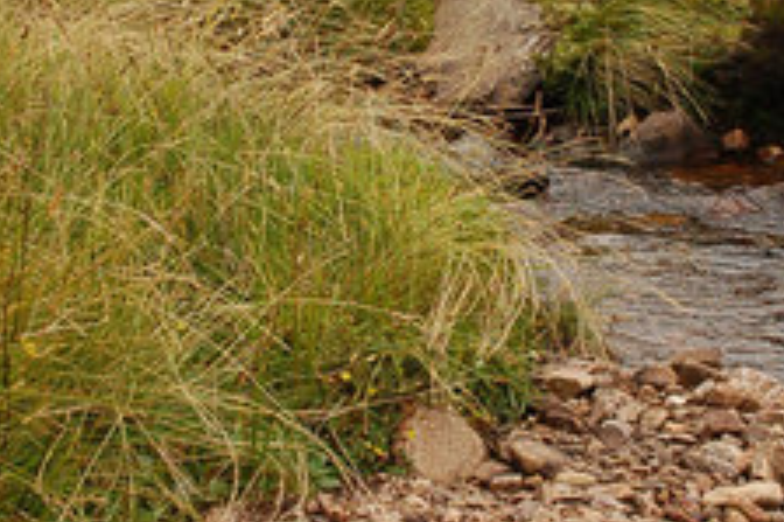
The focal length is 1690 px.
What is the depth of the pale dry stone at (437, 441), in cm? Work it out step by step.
Opposite edges: (398, 450), (488, 450)
Real size ~ 20.2 cm
Size in the image = 488 - 398 = 90 px
Distance from the camera = focal length * real size / size in the image = 1690 * 20.2 / 90 = 379.3 cm
